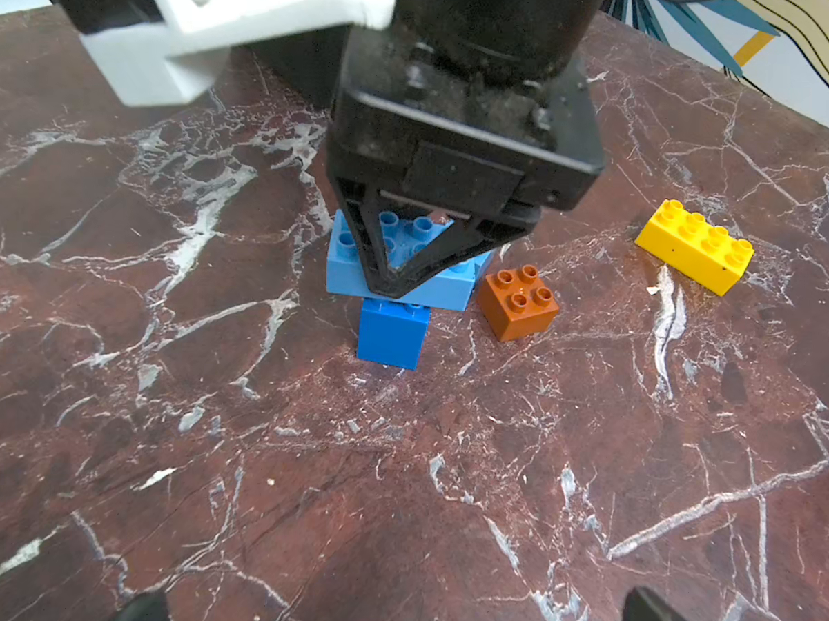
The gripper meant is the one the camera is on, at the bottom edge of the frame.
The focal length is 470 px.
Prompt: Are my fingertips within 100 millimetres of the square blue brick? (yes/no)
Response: No.

